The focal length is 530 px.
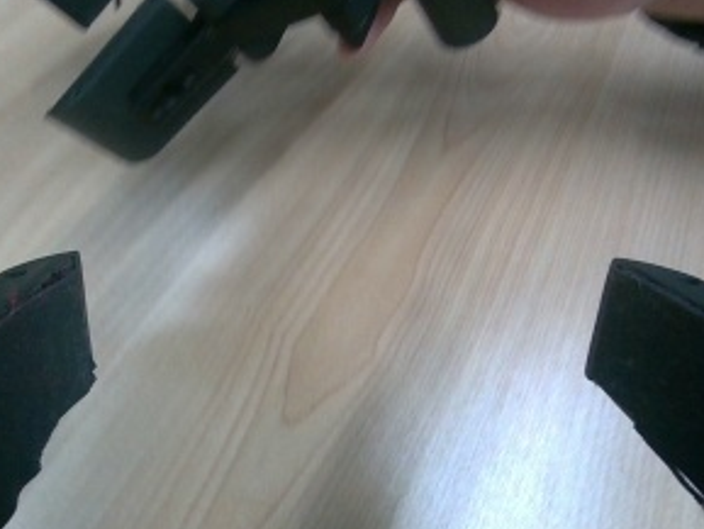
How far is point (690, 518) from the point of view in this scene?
0.158 m

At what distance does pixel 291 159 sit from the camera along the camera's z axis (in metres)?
0.204

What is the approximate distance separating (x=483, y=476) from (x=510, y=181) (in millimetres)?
114

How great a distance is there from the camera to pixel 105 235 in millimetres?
172

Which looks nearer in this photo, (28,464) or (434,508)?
(28,464)

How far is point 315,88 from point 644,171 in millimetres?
140

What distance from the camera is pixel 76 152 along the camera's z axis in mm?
188

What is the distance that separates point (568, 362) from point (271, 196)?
0.114 m

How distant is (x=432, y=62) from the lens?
0.250m

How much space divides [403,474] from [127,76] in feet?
0.403

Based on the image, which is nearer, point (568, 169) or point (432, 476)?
point (432, 476)

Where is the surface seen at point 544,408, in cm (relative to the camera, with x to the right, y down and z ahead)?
(5.7, 4.3, 16.7)

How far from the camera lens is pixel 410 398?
160 mm

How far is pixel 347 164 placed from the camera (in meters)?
0.207

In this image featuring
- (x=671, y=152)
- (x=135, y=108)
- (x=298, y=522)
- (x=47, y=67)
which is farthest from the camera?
(x=671, y=152)

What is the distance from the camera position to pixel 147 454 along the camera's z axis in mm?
138

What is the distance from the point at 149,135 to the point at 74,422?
8.2 centimetres

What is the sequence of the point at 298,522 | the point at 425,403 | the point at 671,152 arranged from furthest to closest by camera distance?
the point at 671,152 → the point at 425,403 → the point at 298,522

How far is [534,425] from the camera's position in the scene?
0.163 meters

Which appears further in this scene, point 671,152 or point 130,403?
point 671,152

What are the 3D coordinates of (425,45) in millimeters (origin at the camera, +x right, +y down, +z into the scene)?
(34, -104, 256)

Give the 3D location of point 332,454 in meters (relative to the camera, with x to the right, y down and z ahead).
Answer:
(-0.006, 0.053, 0.148)

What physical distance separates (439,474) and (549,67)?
0.655 ft
